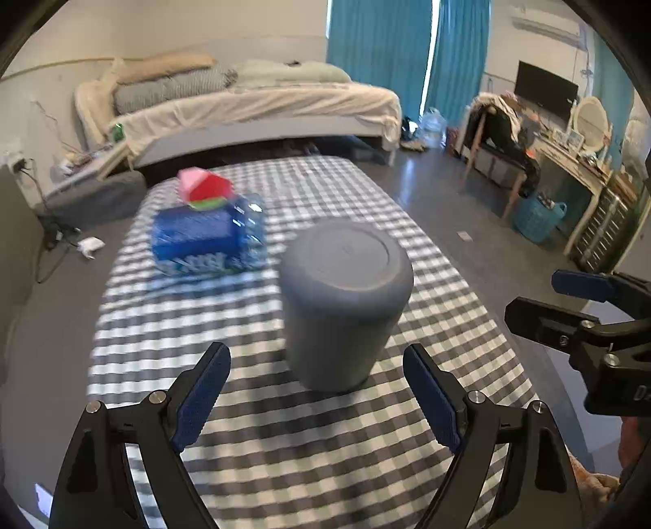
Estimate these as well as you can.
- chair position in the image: [500, 134]
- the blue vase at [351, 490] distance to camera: not in the image
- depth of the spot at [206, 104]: 43 inches
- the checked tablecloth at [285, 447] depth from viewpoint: 5 inches
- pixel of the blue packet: [203, 236]
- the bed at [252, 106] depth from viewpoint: 47 inches
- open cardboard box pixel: not in frame
